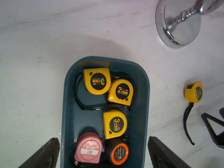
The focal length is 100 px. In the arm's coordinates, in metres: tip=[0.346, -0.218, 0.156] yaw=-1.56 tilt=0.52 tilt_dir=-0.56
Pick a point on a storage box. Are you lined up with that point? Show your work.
Storage box: at (85, 120)
Where the gripper would land: (83, 107)
Error right in the image: about 0.006 m
Error up in the image: about -0.029 m
Image right, in the arm's axes = (cos(yaw), sin(yaw)) = (cos(-1.56), sin(-1.56)) = (0.011, -1.000)
Image up, in the arm's axes = (-sin(yaw), cos(yaw)) = (1.000, 0.011)
Move = error right * image right + error up * image up = 0.006 * (0.011, -1.000) + (-0.029) * (1.000, 0.011) = (-0.029, -0.006) m
Goal = tip + move = (0.346, -0.218) + (-0.029, -0.006) = (0.317, -0.224) m
Length of the move = sqrt((-0.029)^2 + (-0.006)^2) = 0.030 m
Lined up (within 0.02 m)? 0.030 >= 0.02, so no
